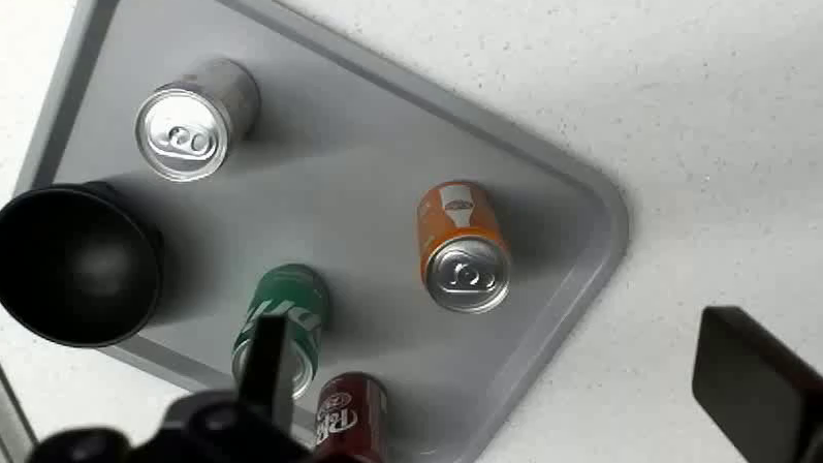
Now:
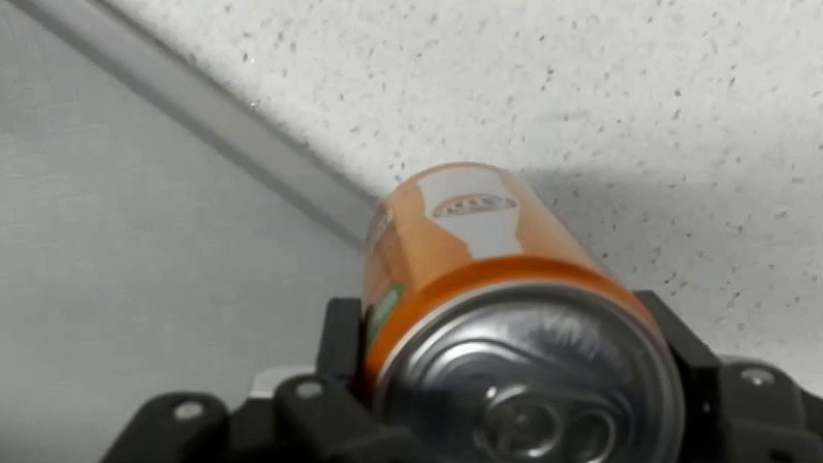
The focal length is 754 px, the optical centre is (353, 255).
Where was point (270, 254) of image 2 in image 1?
[500, 182]
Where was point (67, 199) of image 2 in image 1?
[397, 170]
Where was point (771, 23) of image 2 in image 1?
[750, 21]
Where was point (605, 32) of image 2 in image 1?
[663, 41]
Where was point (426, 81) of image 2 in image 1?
[573, 81]
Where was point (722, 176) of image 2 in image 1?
[737, 102]
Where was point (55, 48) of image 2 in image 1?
[389, 97]
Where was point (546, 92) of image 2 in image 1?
[636, 75]
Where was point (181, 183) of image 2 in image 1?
[453, 152]
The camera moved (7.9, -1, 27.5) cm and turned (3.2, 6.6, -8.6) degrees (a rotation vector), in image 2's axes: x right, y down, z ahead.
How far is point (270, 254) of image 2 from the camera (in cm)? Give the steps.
In image 1: (500, 182)
Lens distortion: small
Corrected for the turn = (500, 182) rotated by (-3.2, -6.6, 8.6) degrees = (417, 241)
Shift in x = 417 - 270 = 147 px
Pixels from centre = 417 - 353 = 64 px
Depth = (focal length * move right - pixels from centre * move ahead) / shift = (754 * 7.9 - 64 * 27.5) / 147 = (5956.6 - 1760) / 147 = 4196.6 / 147 = 28.5 cm
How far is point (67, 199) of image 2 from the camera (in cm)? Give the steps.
In image 1: (397, 170)
Lens distortion: small
Corrected for the turn = (397, 170) rotated by (-3.2, -6.6, 8.6) degrees = (319, 213)
Shift in x = 319 - 67 = 252 px
Pixels from centre = 319 - 353 = -34 px
Depth = (focal length * move right - pixels from centre * move ahead) / shift = (754 * 7.9 - (-34) * 27.5) / 252 = (5956.6 - (-935)) / 252 = 6891.6 / 252 = 27.3 cm
